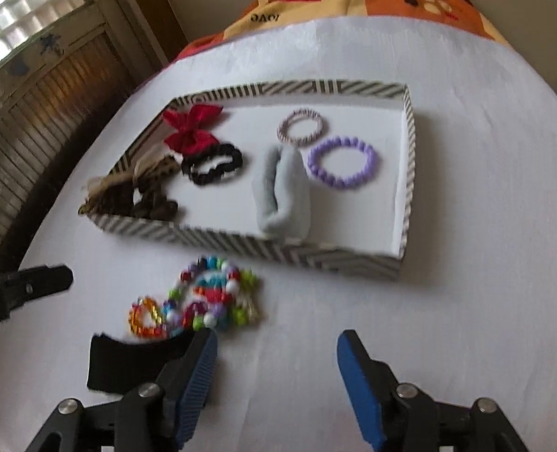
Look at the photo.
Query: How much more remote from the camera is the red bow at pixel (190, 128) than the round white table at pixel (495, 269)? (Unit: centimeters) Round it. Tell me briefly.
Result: by 16cm
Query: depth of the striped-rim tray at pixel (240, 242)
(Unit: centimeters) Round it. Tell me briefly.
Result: Depth: 20cm.
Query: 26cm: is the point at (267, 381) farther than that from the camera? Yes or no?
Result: No
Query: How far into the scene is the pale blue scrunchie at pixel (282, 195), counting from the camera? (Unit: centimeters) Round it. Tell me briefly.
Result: 20cm or so.
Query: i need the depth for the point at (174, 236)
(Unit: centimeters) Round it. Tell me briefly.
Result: Approximately 23cm.
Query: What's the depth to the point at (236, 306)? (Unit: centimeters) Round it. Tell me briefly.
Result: Maybe 19cm.
